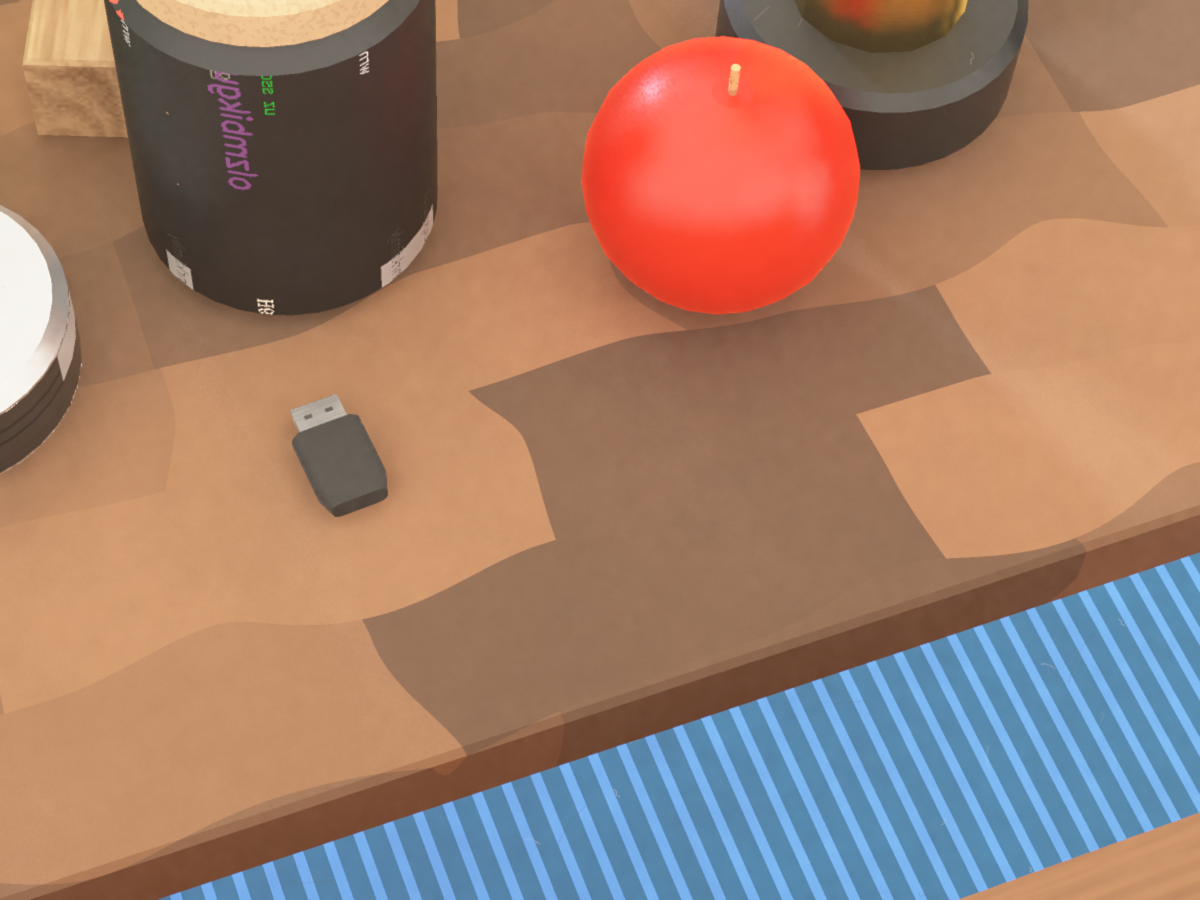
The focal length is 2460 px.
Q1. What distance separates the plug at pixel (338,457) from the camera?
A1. Around 680 mm.

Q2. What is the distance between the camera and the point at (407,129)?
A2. Around 669 mm.

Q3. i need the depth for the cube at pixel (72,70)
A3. Around 720 mm.

